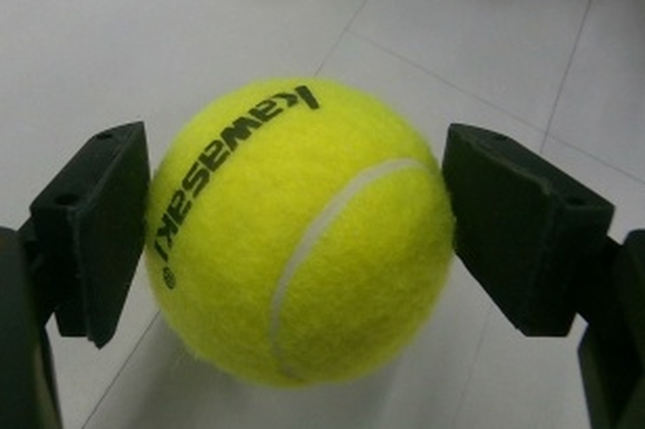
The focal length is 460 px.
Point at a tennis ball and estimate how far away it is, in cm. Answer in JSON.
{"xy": [300, 220], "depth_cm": 6.5}
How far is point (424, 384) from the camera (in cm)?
13.5
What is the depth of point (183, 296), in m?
0.07
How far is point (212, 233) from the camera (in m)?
0.07
